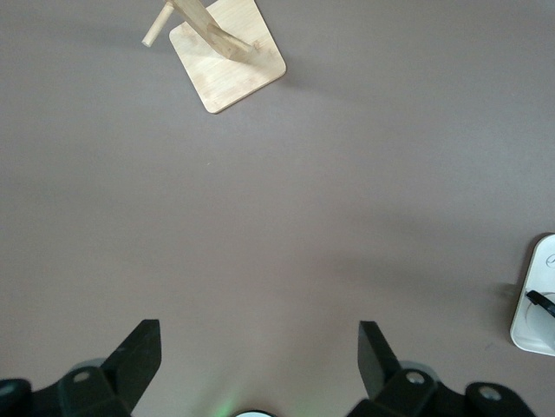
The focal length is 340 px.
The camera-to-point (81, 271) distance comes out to 27.5 in.
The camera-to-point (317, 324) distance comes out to 25.9 in.
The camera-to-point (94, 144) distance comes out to 25.5 in.
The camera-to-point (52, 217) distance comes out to 26.9 in.
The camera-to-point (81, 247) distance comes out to 27.1 in.
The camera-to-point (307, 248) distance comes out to 25.0 in.
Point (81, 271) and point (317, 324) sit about 19.7 in from each other.
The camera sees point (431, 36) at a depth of 21.6 in.
